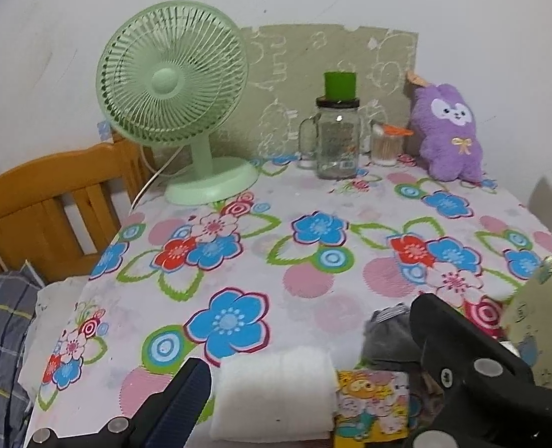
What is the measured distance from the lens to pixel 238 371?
0.690 ft

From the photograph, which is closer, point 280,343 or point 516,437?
point 516,437

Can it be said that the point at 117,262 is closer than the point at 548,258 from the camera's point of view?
No

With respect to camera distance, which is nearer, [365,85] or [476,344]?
[476,344]

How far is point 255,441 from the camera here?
173 mm

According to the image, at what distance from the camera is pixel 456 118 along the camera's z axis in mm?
491

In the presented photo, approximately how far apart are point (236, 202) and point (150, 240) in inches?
5.77

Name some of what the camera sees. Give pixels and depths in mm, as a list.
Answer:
- folded white towel (272,397): 183 mm
- green fan (172,88): 357 mm

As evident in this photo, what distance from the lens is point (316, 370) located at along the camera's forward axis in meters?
0.187

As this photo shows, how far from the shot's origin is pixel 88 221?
2.230ft

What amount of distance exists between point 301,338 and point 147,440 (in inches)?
8.13

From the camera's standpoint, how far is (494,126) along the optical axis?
0.587m

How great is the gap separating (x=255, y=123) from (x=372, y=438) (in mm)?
587

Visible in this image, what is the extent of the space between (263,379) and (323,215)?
27.0cm

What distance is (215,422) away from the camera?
18.1 cm

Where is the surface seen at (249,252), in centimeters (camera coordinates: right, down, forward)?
(-3.2, 3.4, 37.0)

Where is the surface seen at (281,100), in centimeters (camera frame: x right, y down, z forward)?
(0.4, -25.3, 59.2)

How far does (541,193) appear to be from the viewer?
0.668 meters
